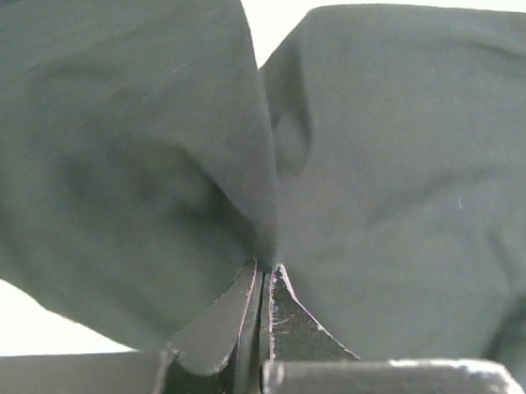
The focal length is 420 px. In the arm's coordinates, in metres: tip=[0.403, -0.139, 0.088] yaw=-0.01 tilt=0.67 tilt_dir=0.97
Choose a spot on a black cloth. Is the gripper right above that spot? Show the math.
Black cloth: at (420, 156)
Going straight down, the gripper lands at: (217, 216)
Gap right in the image ~ 0.119 m
Gap up in the image ~ 0.022 m
Image right, in the arm's axes = (cos(yaw), sin(yaw)) = (cos(-0.01), sin(-0.01)) = (1.000, -0.010)
Image up, in the arm's axes = (-sin(yaw), cos(yaw)) = (0.010, 1.000)
Move = gap right * image right + gap up * image up = 0.119 * (1.000, -0.010) + 0.022 * (0.010, 1.000) = (0.119, 0.021) m
Goal = tip + move = (0.403, -0.139) + (0.119, 0.021) = (0.522, -0.118) m
Distance to move = sqrt(0.119**2 + 0.021**2) = 0.121 m
Lined up (within 0.02 m)? 0.121 >= 0.02, so no
